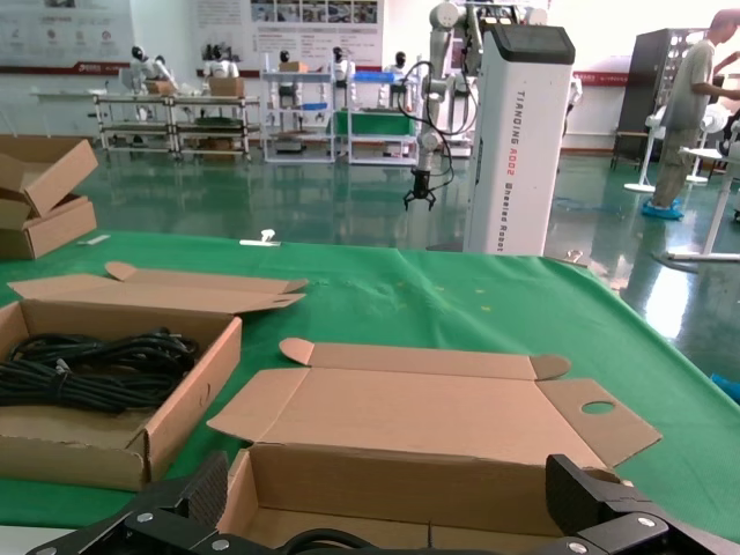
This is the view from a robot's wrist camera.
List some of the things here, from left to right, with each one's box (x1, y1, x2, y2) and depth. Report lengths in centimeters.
- open cardboard box: [0, 262, 306, 490]; 29.8 cm
- open cardboard box: [0, 136, 97, 259]; 69.9 cm
- coiled black cable: [0, 328, 198, 414]; 40.0 cm
- wall poster: [0, 0, 133, 75]; 516.2 cm
- metal rack: [92, 94, 175, 156]; 486.5 cm
- metal rack: [168, 96, 261, 161]; 472.8 cm
- wall poster: [191, 0, 384, 74]; 514.2 cm
- open cardboard box: [209, 339, 660, 550]; 30.4 cm
- white metal shelf: [261, 71, 334, 83]; 450.1 cm
- dark metal cabinet: [617, 29, 705, 160]; 452.4 cm

